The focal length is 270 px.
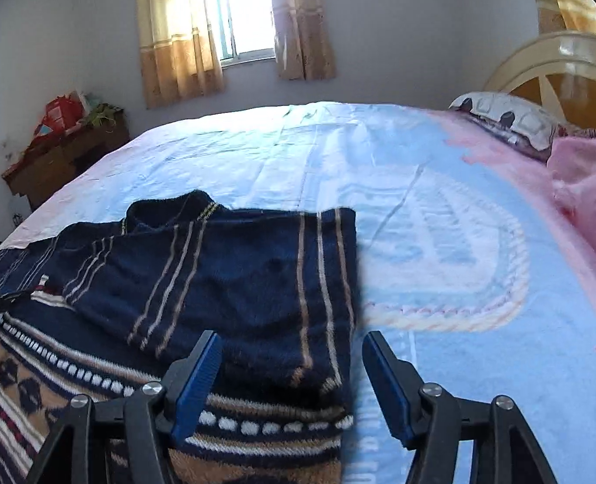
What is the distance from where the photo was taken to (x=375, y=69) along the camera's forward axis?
5.321 feet

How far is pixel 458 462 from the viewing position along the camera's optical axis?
9.3 centimetres

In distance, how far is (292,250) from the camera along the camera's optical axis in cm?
24.0

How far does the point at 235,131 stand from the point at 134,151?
1.358ft

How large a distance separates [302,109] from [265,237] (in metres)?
0.929

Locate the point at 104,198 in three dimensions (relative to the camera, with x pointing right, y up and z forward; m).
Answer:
(-0.438, 0.109, 0.488)

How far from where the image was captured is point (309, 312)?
0.185 metres

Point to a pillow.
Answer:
(506,118)

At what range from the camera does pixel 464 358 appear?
0.155m

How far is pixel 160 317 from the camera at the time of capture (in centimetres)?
19.6

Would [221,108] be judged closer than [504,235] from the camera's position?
No

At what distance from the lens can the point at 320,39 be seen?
149.2cm

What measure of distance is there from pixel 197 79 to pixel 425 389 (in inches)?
89.45

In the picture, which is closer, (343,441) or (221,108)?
(343,441)

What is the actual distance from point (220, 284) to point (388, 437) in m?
0.173

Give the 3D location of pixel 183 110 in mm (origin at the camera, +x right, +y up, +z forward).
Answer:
(-936, 1124, 1909)

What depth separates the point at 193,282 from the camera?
0.224 m

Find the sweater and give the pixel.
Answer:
(244, 288)

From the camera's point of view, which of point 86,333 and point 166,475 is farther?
point 86,333

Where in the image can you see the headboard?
(571, 66)
